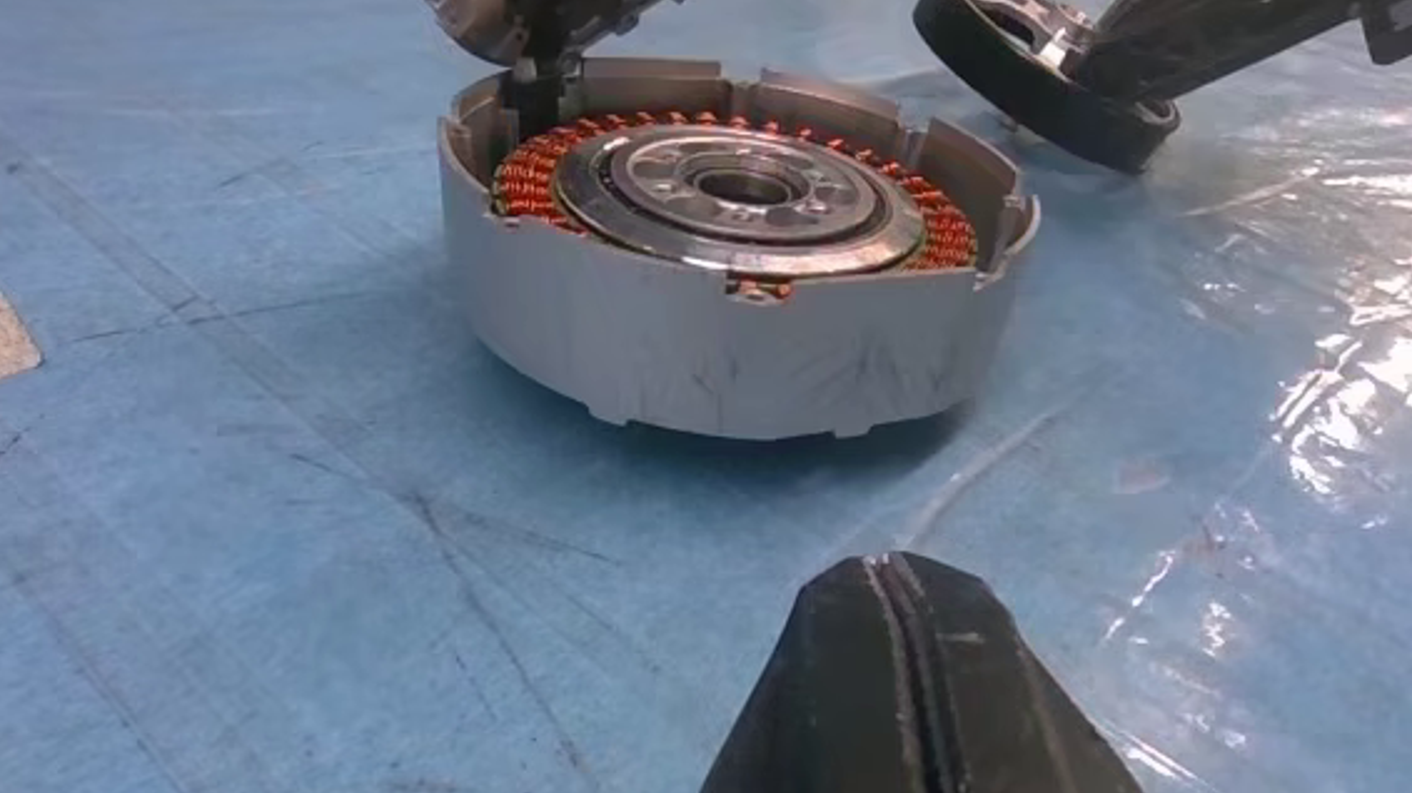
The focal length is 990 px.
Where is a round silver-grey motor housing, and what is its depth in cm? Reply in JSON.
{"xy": [622, 310], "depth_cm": 12.5}
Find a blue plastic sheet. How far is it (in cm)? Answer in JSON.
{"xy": [372, 652], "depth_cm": 11.1}
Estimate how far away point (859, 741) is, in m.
0.067
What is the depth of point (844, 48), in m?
0.318
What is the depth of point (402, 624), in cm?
11.5
